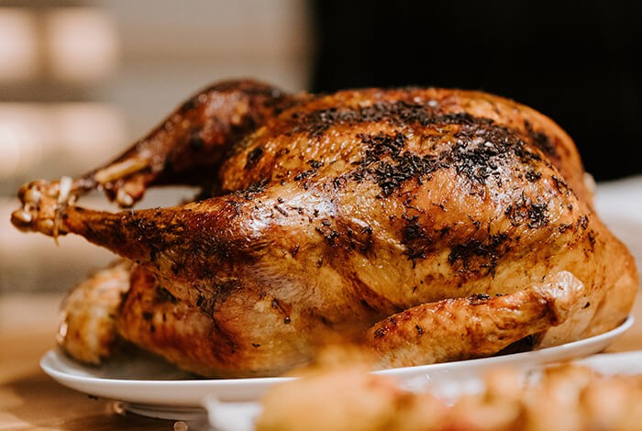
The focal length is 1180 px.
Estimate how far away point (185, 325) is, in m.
0.801
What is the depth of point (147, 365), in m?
0.876
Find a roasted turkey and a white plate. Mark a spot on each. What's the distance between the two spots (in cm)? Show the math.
Roasted turkey: at (342, 232), depth ≈ 75.3 cm
White plate: at (187, 390), depth ≈ 71.8 cm
Difference across the image ≈ 13.4 cm
Depth difference = 75.3 − 71.8 = 3.5 cm
Distance = √(difference across the image² + depth difference²) = √(13.4² + 3.5²) = 13.8 cm
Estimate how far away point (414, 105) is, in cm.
83.3
